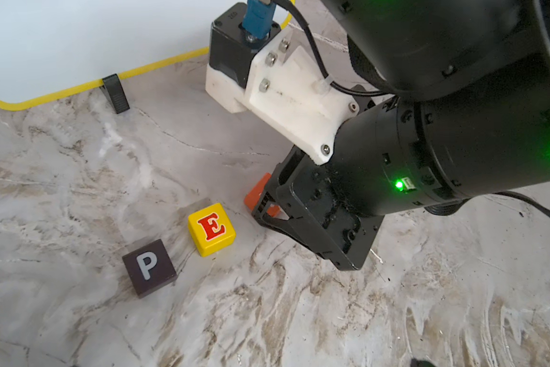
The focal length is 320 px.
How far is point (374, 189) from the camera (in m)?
0.167
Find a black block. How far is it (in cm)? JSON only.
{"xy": [149, 265], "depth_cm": 23.1}
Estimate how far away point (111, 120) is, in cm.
29.1
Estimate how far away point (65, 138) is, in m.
0.275
